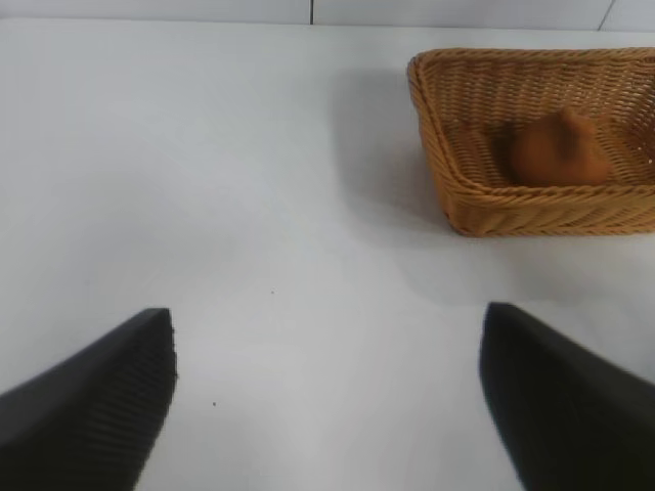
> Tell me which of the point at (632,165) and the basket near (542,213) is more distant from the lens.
the point at (632,165)
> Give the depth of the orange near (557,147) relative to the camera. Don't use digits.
forty-two centimetres
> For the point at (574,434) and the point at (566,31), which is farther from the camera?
the point at (566,31)
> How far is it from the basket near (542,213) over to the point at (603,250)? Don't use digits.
seven centimetres
